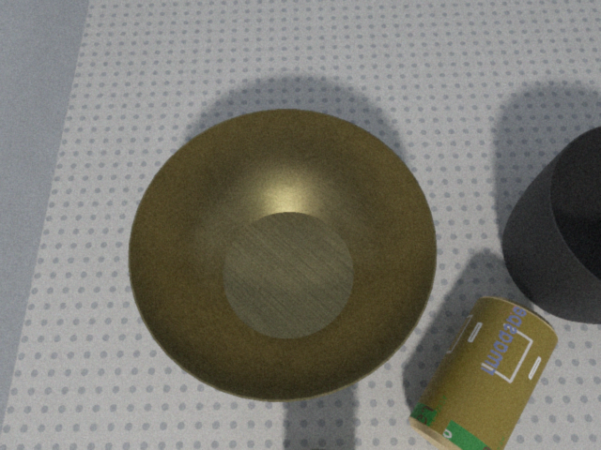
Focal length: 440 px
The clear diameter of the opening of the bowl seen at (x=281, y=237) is 222mm.
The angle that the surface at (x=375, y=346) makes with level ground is 66 degrees.
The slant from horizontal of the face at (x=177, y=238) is 59 degrees.
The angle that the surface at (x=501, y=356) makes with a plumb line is 80 degrees.
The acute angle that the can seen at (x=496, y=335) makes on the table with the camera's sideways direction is 54 degrees.
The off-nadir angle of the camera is 21 degrees.
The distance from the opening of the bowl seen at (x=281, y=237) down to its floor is 98mm.
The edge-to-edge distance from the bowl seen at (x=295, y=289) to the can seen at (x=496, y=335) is 48mm.
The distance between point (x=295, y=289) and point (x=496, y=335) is 171mm.
